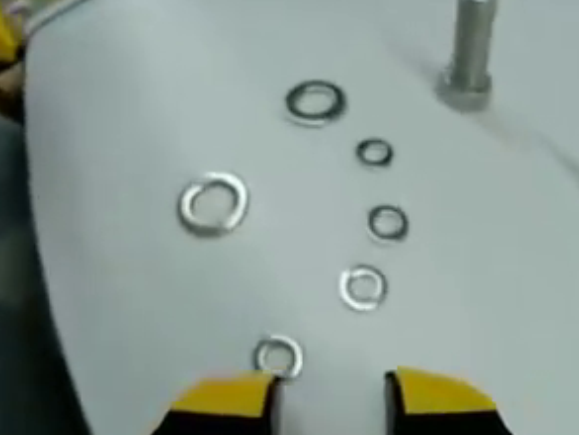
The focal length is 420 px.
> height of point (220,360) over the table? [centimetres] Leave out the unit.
0.0
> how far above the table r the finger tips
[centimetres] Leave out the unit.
2.0
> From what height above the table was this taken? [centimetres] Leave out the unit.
15.8
